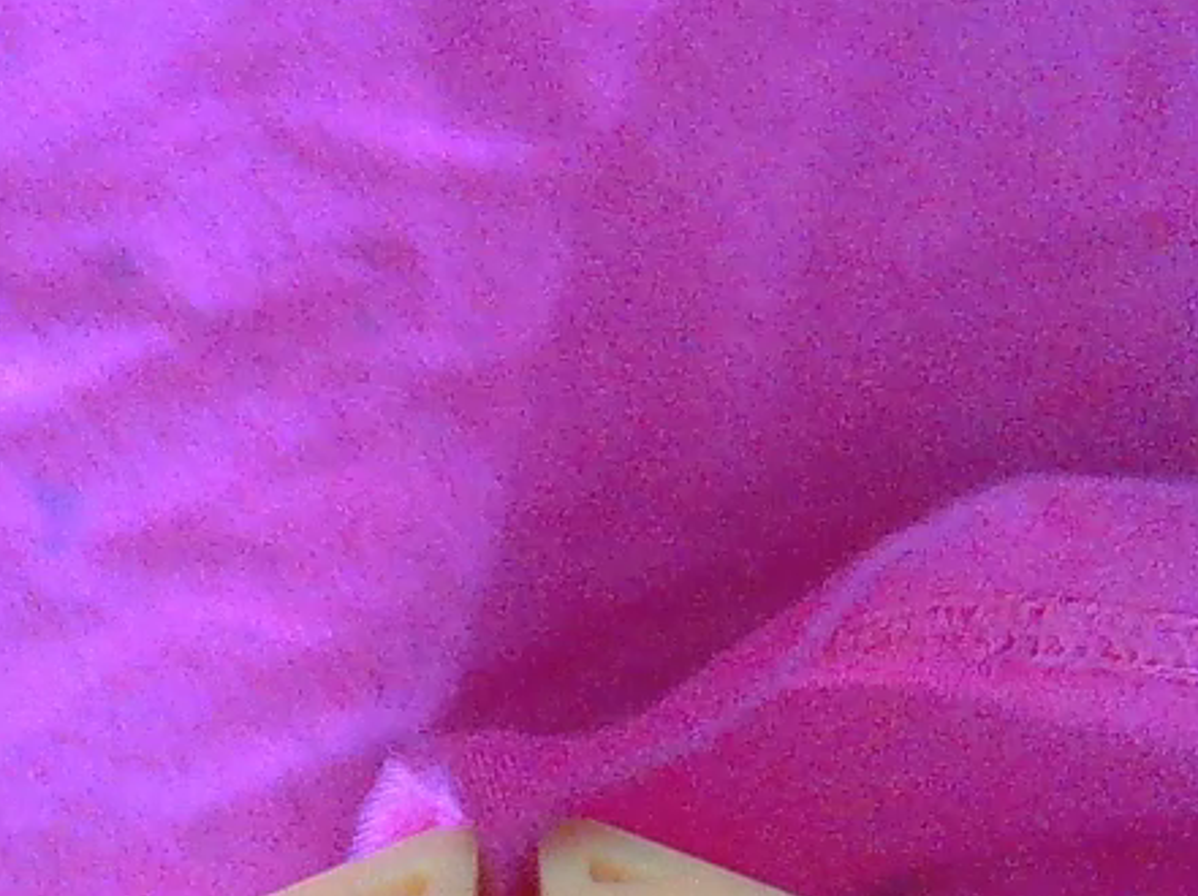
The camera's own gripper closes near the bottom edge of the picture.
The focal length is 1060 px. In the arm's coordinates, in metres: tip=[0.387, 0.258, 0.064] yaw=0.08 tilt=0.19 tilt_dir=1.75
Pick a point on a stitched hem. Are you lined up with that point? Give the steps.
Stitched hem: pixel (1093, 639)
Going straight down, the gripper lands at: (510, 875)
Offset right in the picture: about 0.069 m
Offset up in the picture: about 0.006 m
Picture right, in the arm's axes = (cos(yaw), sin(yaw)) = (cos(0.08), sin(0.08)) = (0.997, 0.080)
Picture up, in the arm's axes = (-sin(yaw), cos(yaw)) = (-0.080, 0.997)
Move = offset right * picture right + offset up * picture up = 0.069 * (0.997, 0.080) + 0.006 * (-0.080, 0.997) = (0.068, 0.012) m
Target = tip + move = (0.387, 0.258) + (0.068, 0.012) = (0.455, 0.270) m
Length of the move = sqrt(0.068^2 + 0.012^2) = 0.069 m
Lined up (within 0.02 m)? 0.069 >= 0.02, so no
